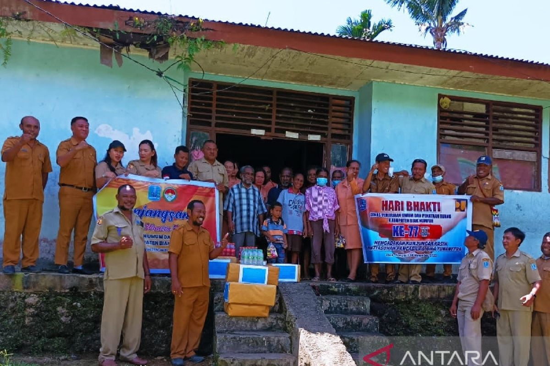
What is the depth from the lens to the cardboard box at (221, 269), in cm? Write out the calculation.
Edge pixels: (209, 262), (236, 262)
Real span across the view: about 30.8 cm
Span in pixels = 236 - 209 = 27 px
Focal length: about 530 px
Depth = focal length * real span / span in pixels = 530 * 30.8 / 27 = 604.6 cm
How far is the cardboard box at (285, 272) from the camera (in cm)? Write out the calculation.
Edge pixels: (271, 265), (299, 265)
Real span across the view: about 32.2 cm
Span in pixels = 299 - 271 = 28 px
Depth = focal length * real span / span in pixels = 530 * 32.2 / 28 = 609.5 cm
